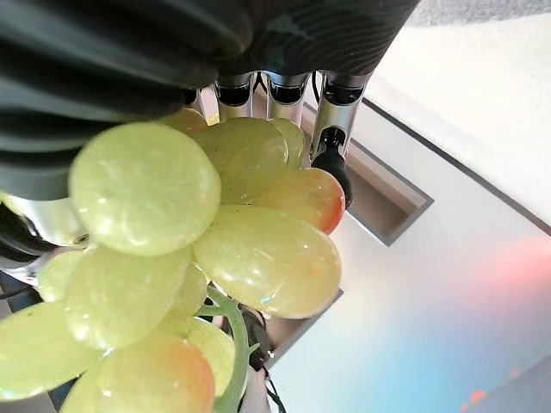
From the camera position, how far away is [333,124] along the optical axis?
0.124 meters

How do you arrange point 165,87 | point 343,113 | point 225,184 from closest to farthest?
point 165,87, point 225,184, point 343,113

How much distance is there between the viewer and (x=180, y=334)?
0.072 meters

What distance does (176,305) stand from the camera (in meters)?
0.074

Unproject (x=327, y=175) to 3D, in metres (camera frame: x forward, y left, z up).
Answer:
(0.089, -0.021, 0.015)

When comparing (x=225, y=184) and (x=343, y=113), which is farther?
(x=343, y=113)

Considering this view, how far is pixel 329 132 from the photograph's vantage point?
0.127 meters

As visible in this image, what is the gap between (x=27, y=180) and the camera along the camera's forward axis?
0.058 meters

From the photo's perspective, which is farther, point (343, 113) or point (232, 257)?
point (343, 113)

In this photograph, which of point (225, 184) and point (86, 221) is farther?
point (225, 184)

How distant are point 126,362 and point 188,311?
22 millimetres

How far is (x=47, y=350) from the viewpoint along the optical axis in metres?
0.059

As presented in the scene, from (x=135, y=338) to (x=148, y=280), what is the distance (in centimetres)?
1.3

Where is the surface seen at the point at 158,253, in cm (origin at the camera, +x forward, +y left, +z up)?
(6.2, 2.3, -0.7)

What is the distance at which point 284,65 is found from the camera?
7.6cm

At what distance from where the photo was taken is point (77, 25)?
0.036 meters

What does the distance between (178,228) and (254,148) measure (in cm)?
4.4

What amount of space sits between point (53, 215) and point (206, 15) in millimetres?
57

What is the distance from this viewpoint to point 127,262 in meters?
0.063

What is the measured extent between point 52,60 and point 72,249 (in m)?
0.058

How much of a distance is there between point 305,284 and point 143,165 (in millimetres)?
45

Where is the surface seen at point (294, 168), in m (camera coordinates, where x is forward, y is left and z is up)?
(0.110, -0.013, 0.021)

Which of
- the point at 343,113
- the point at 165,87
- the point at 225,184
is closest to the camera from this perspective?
the point at 165,87
